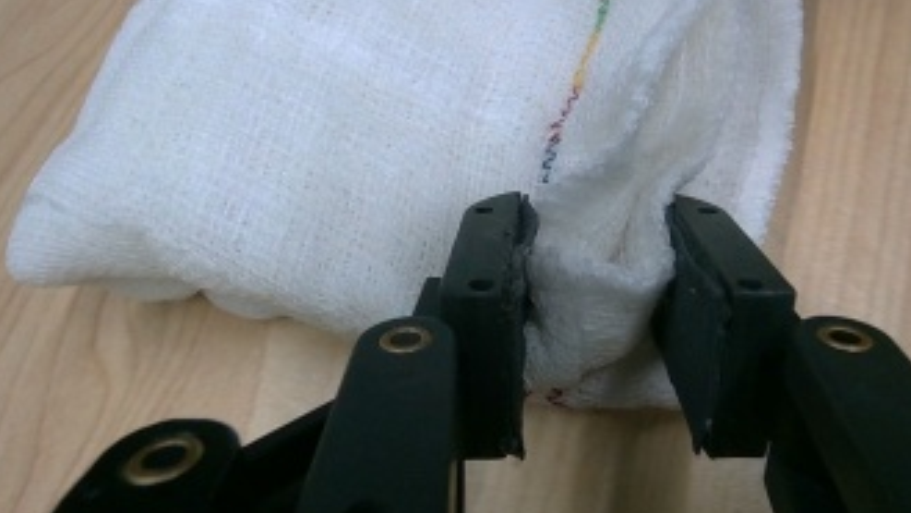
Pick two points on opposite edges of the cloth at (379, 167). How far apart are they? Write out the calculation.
Actual size ≈ 12.9 cm
Edges: (42, 167), (782, 167)
Size in the image = 782 − 42 = 740 px
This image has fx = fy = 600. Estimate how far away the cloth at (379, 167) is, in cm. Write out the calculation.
Distance from the camera = focal length × actual size ÷ size in the image = 600 × 12.9 ÷ 740 = 10.5 cm
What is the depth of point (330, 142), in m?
0.103
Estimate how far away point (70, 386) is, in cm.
12.1
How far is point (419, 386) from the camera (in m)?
0.063
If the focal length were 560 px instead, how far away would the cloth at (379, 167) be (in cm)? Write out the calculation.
Distance from the camera = focal length × actual size ÷ size in the image = 560 × 12.9 ÷ 740 = 9.8 cm
